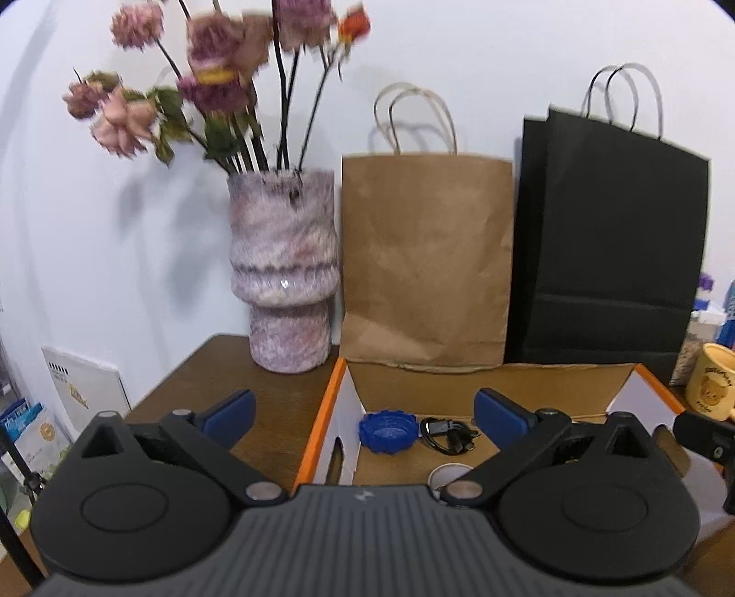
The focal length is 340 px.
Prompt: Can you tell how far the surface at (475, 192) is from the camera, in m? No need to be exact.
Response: 0.36 m.

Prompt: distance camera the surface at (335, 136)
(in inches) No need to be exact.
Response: 16 in.

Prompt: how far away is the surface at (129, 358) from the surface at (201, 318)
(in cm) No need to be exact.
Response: 27 cm.

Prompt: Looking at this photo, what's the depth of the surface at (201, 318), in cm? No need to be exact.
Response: 55 cm.

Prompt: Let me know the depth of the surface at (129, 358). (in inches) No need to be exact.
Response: 25 in.

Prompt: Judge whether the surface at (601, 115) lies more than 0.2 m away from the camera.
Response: Yes.

